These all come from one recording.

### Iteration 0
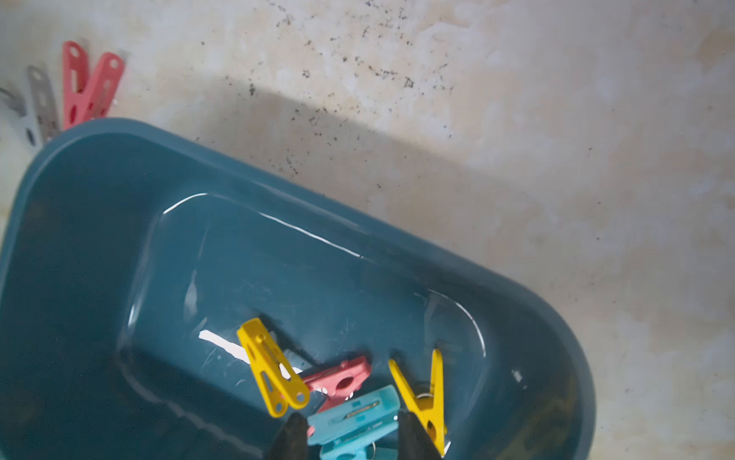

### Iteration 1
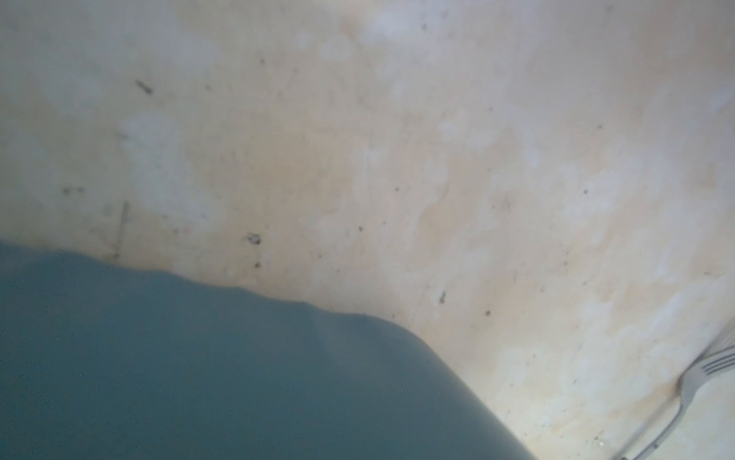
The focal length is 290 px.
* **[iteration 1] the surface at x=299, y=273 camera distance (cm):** 7.5
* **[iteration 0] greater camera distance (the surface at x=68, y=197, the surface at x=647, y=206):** surface at x=647, y=206

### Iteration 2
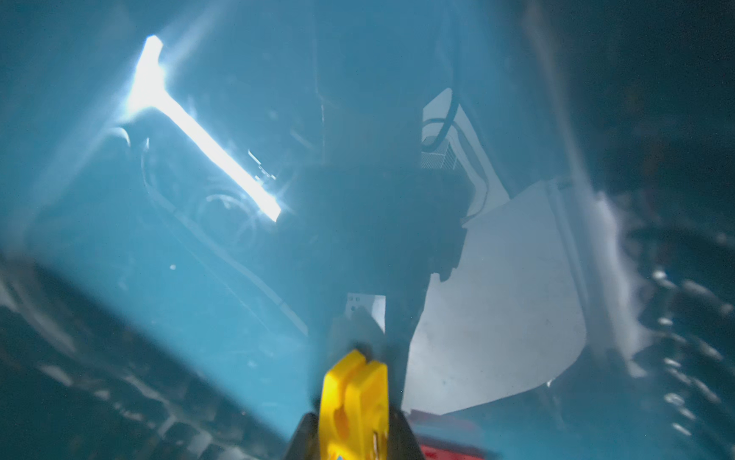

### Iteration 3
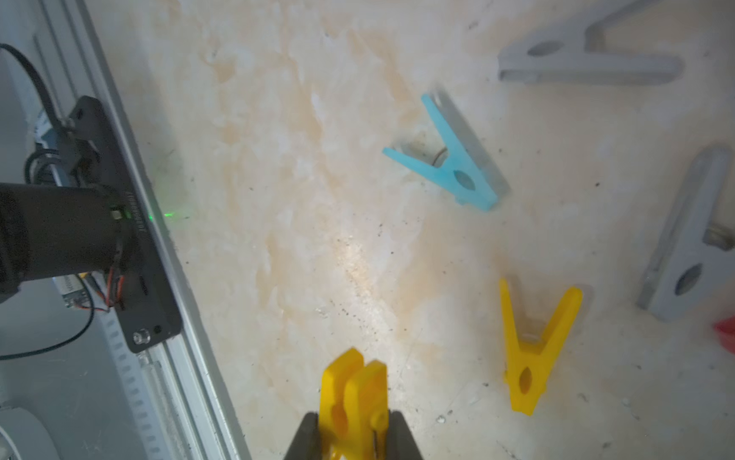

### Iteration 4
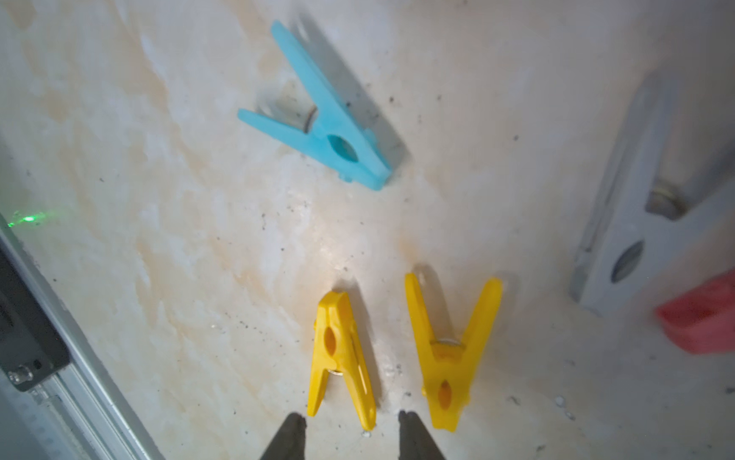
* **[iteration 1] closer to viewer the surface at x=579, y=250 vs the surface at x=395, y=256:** surface at x=395, y=256
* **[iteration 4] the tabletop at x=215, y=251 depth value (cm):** 12.8
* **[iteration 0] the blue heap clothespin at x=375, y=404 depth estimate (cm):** 15.9
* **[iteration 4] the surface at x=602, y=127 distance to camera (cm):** 8.1
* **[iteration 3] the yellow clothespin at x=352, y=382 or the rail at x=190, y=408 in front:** yellow clothespin
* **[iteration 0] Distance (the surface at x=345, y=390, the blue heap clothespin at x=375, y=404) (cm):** 1.9
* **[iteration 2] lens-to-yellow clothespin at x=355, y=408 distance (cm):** 7.2
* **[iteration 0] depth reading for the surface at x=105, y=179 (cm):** 13.3
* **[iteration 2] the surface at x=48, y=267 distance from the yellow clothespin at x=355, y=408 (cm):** 8.5
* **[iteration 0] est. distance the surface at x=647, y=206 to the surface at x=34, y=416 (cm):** 33.4
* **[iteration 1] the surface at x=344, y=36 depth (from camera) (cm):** 6.5
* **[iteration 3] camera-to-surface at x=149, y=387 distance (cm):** 24.4
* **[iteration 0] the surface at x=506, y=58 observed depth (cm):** 16.8
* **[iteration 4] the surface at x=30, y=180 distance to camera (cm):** 15.6
